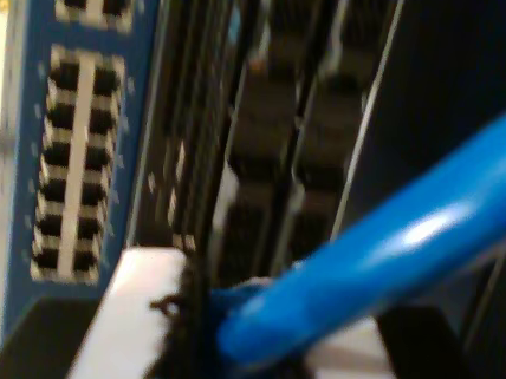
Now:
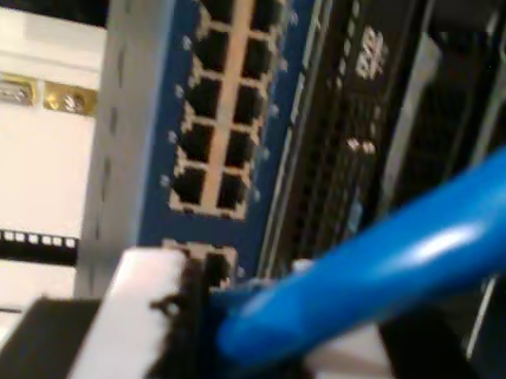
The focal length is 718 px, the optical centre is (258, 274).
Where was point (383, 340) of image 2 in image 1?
on the gripper
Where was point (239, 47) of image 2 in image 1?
out of view
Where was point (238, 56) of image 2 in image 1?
out of view
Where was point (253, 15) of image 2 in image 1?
out of view
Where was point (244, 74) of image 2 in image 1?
out of view
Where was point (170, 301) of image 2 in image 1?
on the gripper
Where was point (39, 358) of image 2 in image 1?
on the gripper
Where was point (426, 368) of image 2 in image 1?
on the gripper
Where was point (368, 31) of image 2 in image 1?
out of view
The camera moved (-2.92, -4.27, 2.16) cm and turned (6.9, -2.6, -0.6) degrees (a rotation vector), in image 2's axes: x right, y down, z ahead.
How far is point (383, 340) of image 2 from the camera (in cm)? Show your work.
Same point in image 1: it moves with the camera, so can't triangulate
Depth ≈ 8.4 cm
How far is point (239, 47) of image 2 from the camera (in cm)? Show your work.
Same point in image 1: out of view, so can't triangulate
Depth ≈ 22.2 cm
